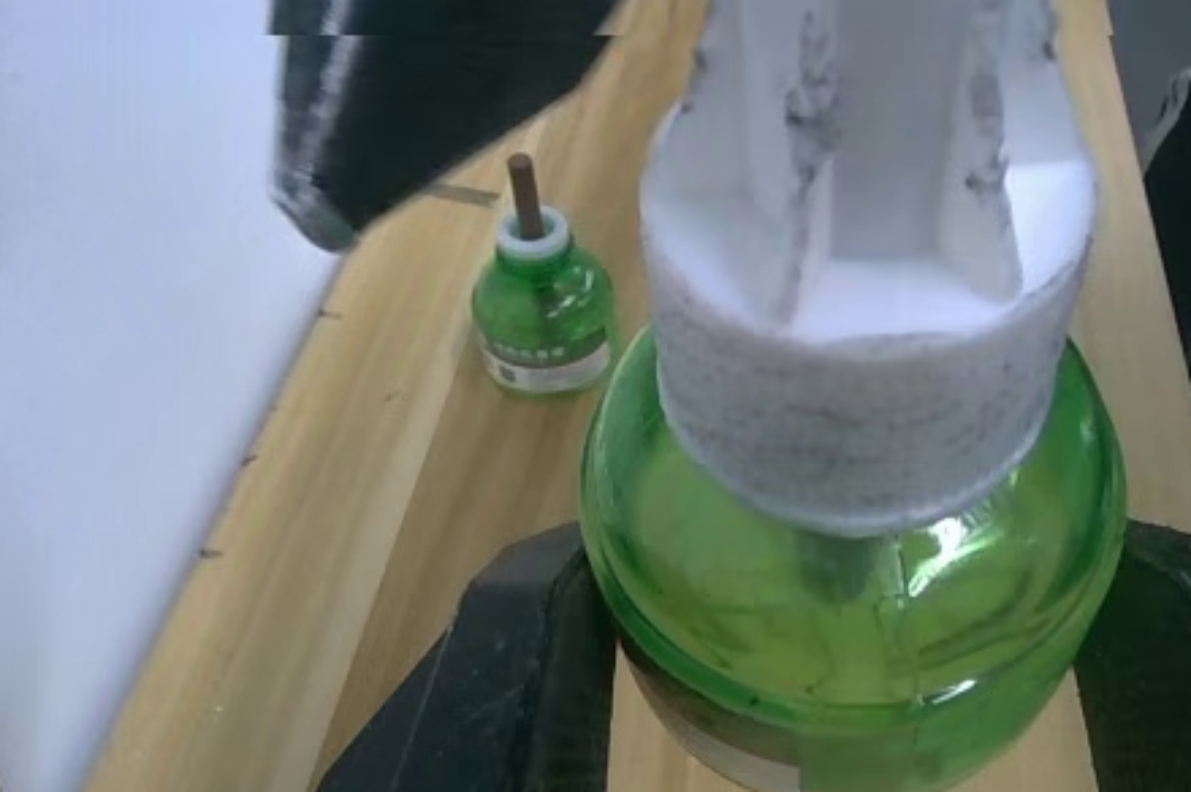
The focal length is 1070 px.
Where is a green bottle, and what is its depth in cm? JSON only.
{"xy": [850, 560], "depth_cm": 6.8}
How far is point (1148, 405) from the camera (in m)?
0.330
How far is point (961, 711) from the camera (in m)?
0.075
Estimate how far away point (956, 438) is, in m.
0.059
